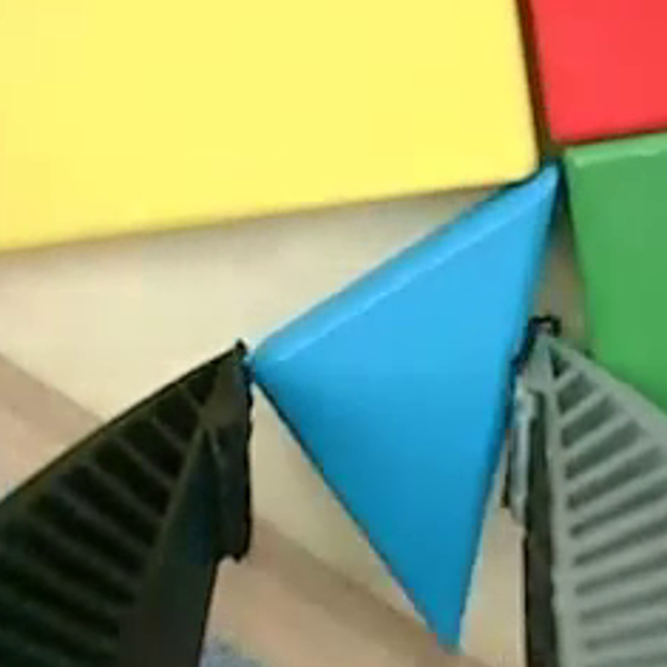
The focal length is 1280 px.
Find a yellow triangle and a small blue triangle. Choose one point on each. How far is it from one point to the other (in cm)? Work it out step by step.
Yellow triangle: pixel (231, 9), depth ≈ 10.9 cm
Small blue triangle: pixel (390, 378), depth ≈ 11.9 cm
Offset across the image ≈ 3.6 cm
Depth offset = 11.9 − 10.9 = 1.0 cm
Straight-line distance = √(offset across the image² + depth offset²) = √(3.6² + 1.0²) = 3.7 cm
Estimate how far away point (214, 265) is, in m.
0.125
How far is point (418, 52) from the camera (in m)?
0.108
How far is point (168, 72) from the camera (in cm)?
11.1
